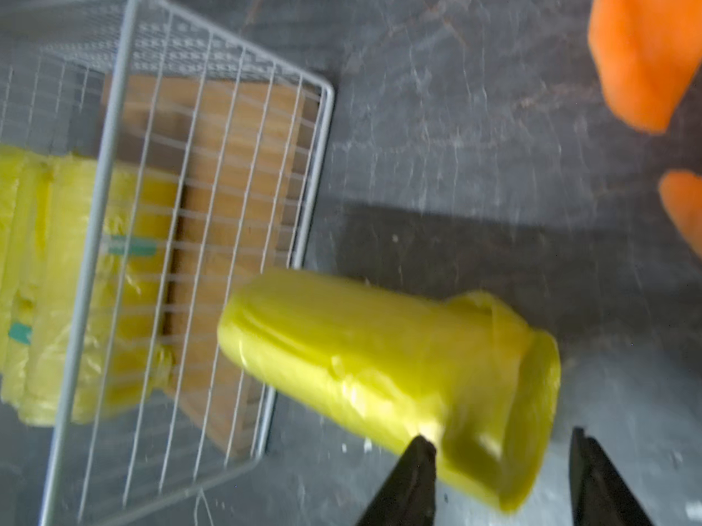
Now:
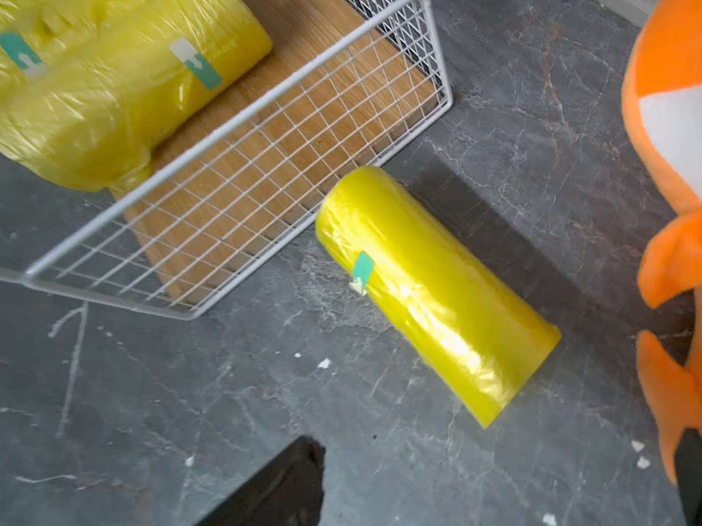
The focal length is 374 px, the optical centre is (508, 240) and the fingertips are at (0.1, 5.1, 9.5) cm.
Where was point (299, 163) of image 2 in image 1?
[258, 263]
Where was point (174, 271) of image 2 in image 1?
[225, 432]
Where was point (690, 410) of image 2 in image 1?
out of view
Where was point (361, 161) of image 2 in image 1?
[290, 221]
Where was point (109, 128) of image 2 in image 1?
[100, 348]
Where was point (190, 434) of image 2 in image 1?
out of view
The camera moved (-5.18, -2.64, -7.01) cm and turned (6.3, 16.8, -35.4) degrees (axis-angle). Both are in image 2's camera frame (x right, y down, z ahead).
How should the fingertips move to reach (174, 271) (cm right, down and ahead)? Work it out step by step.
Match in image 1: (225, 432)
Lens distortion: small
Corrected for the turn = (225, 432) rotated by (-6.3, -16.8, 35.4) degrees = (-141, 233)
Disparity in x = -141 - 174 = -315 px
Pixels from centre = -141 - 508 = -649 px
Depth = (focal length * move right - pixels from centre * move ahead) / disparity = (374 * (-5.18) - (-649) * (-7.01)) / (-315) = (-1937.32 - 4549.49) / (-315) = -6486.81 / (-315) = 20.6 cm
Right of the camera = (x - centre x) * depth / focal length = (174 - 508) * 20.6 / 374 = -18.4 cm
Down from the camera = (y - centre y) * depth / focal length = (271 - 240) * 20.6 / 374 = 1.7 cm
Offset = (right, down, depth) - fingertips = (-18.4, 1.7, 20.6) - (0.1, 5.1, 9.5) = (-18.5, -3.4, 11.1) cm
If I closed now, would that point be between the fingertips? no
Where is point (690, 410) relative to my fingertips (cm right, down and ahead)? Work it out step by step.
Match in image 1: out of view, so can't triangulate
Estimated depth ≈ 15.4 cm
Right of the camera ≈ 7.5 cm
Down from the camera ≈ 6.6 cm
Offset = (right, down, depth) - fingertips = (7.5, 6.6, 15.4) - (0.1, 5.1, 9.5) = (7.4, 1.5, 5.9) cm
If I closed now, would that point be between the fingertips? no
